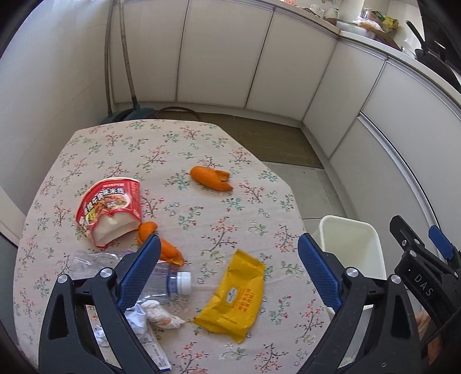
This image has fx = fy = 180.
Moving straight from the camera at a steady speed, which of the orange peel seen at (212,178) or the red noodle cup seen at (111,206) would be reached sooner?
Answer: the red noodle cup
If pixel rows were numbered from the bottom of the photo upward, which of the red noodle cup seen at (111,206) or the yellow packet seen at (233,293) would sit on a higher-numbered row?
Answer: the red noodle cup
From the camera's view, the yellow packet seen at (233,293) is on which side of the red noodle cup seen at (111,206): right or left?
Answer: right
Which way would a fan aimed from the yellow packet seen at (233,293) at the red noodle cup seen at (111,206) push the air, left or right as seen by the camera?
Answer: left
